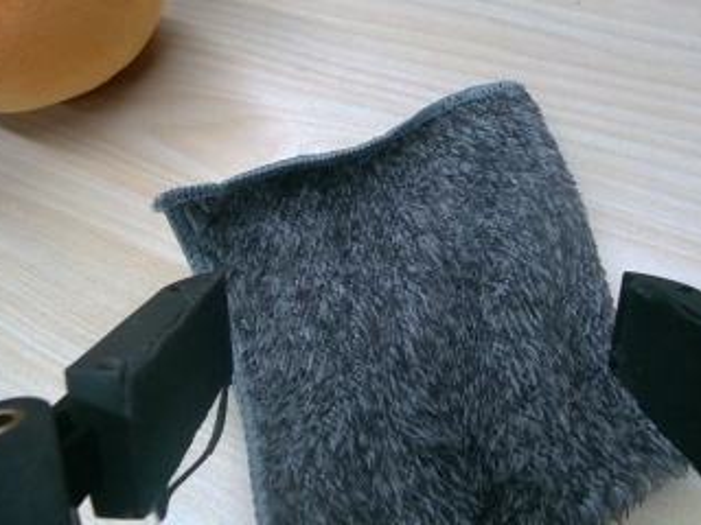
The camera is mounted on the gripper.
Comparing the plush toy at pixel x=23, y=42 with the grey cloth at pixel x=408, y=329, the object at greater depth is the plush toy.
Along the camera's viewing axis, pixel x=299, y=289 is 6.2 inches out.
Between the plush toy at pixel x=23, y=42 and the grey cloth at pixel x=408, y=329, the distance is 7.1 inches.
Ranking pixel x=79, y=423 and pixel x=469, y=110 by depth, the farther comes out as pixel x=469, y=110.
